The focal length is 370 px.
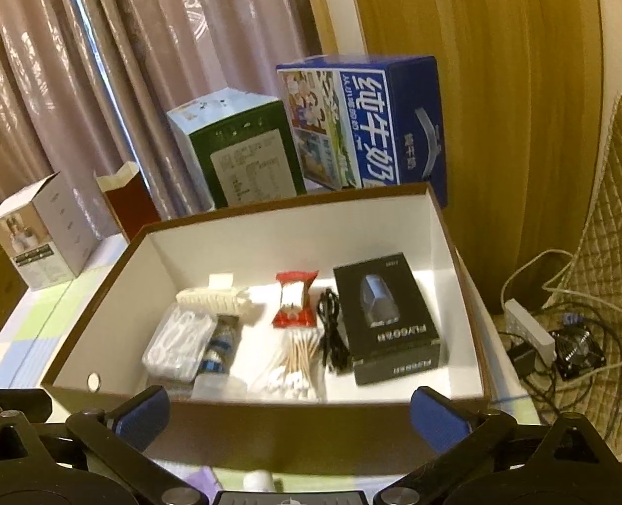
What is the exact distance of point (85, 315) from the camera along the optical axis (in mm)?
313

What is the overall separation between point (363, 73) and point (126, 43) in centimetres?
116.4

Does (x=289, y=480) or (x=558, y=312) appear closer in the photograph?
(x=289, y=480)

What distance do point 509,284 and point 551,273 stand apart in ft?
0.446

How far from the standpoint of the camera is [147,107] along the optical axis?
1.269m

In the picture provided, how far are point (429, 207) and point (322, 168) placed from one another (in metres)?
0.289

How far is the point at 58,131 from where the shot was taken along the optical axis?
4.099ft

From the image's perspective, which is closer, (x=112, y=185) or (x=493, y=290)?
(x=112, y=185)

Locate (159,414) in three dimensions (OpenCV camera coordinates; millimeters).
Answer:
(-46, 49, 100)

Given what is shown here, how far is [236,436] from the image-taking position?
9.02 inches

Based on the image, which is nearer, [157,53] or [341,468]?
[341,468]

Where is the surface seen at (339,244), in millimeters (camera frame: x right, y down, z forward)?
(32, -10, 418)

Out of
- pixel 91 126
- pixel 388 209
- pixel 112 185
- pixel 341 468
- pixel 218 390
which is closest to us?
pixel 341 468

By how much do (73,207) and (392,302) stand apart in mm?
635

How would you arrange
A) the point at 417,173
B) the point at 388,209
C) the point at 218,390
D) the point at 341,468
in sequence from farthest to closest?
the point at 417,173
the point at 388,209
the point at 218,390
the point at 341,468

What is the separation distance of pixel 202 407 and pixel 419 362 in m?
0.192

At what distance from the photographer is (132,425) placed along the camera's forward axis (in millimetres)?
85

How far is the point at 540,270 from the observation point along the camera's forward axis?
77.1 cm

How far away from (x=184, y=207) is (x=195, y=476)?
1389 millimetres

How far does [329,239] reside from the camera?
41.6 centimetres

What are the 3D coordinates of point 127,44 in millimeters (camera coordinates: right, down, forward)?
(-659, -803, 1118)

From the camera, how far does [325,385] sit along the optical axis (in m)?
0.334

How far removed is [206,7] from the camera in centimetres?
107.6
